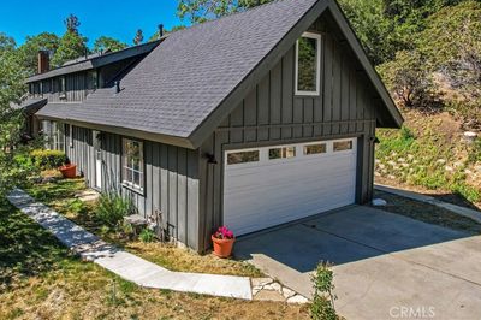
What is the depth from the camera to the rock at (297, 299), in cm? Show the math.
Edges: (287, 299), (308, 301)
Physical span across the view ≈ 34.1 cm
Apparent span = sqrt((308 - 287)^2 + (301 - 299)^2) = 21 px
Focal length ≈ 360 px
Distance = focal length * physical span / apparent span = 360 * 34.1 / 21 = 584.6 cm
